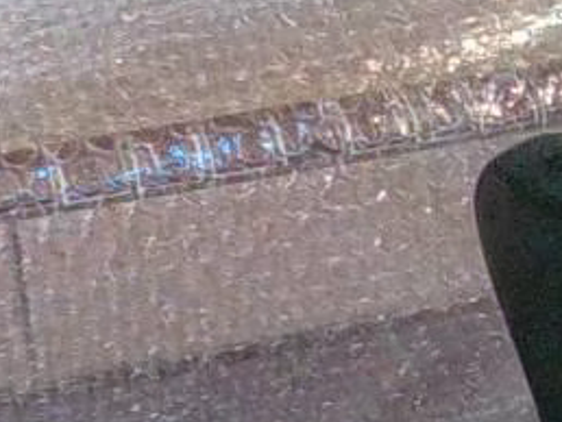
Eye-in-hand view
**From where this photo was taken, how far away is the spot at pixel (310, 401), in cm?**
Roughly 32.0cm.

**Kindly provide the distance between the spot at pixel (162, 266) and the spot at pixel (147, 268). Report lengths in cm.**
Roughly 0.4cm.

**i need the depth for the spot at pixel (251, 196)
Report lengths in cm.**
Roughly 24.2cm.

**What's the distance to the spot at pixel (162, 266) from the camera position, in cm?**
Roughly 24.1cm.

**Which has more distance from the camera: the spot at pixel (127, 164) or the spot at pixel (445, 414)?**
The spot at pixel (445, 414).

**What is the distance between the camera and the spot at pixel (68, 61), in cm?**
Roughly 26.0cm.

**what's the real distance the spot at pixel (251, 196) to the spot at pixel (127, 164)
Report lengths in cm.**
Roughly 3.5cm.

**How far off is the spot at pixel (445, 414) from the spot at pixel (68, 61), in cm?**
Roughly 20.4cm.

